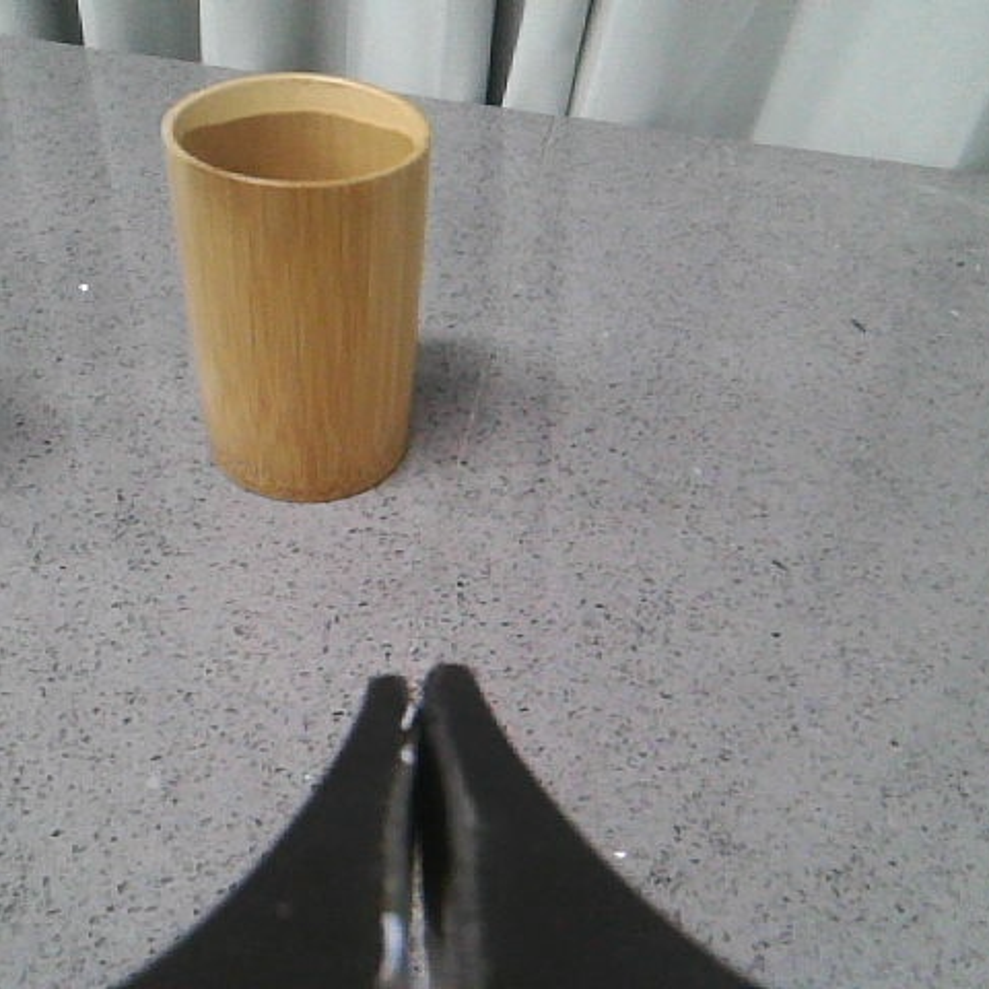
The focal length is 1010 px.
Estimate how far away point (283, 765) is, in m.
0.298
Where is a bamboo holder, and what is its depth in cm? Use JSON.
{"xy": [338, 225], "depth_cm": 29.8}
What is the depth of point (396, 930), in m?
0.067
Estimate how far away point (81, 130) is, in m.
0.588
